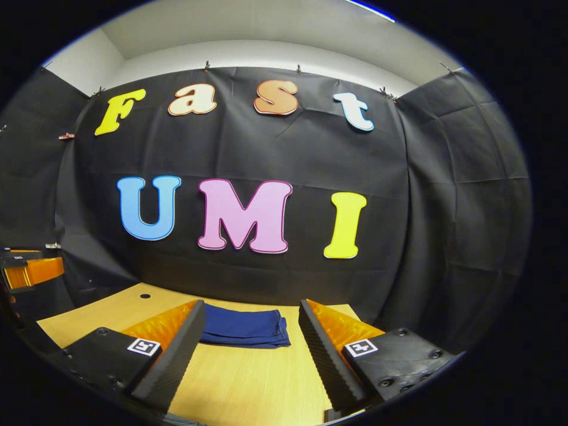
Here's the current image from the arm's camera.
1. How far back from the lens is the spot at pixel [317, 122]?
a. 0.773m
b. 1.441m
a
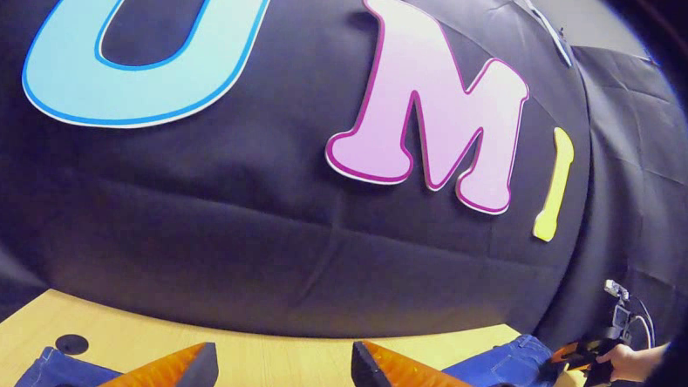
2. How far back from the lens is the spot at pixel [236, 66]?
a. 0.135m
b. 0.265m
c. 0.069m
b
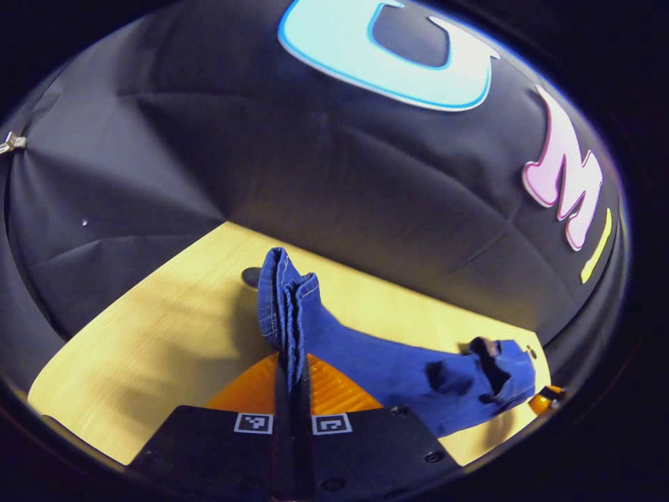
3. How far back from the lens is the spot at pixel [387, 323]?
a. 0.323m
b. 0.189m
a
